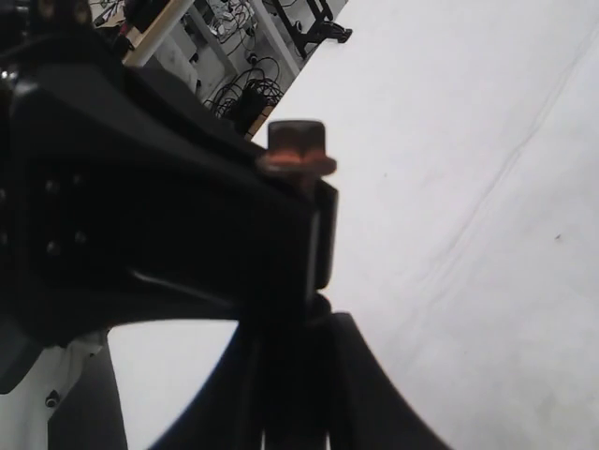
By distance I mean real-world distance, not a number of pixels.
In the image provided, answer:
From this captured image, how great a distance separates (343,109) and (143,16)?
767 millimetres

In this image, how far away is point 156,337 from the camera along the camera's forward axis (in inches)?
19.84

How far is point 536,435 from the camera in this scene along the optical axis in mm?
253

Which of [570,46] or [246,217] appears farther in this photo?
[570,46]

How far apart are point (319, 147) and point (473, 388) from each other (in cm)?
24.5

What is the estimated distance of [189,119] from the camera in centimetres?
12.7

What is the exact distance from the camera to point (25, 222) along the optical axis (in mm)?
107

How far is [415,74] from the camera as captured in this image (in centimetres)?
48.7

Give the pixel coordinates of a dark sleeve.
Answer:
(293,376)

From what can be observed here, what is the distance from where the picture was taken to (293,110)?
591mm

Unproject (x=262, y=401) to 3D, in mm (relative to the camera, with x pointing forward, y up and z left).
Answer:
(103, -43, 10)

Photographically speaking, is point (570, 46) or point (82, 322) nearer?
point (82, 322)

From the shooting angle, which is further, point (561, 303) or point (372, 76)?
point (372, 76)

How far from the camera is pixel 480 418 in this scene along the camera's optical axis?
0.903 ft

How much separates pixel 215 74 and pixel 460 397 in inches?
61.78

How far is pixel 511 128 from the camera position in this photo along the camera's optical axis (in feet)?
1.240

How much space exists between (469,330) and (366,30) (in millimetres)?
415

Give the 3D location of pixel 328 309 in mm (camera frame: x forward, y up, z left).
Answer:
(109, -25, -5)
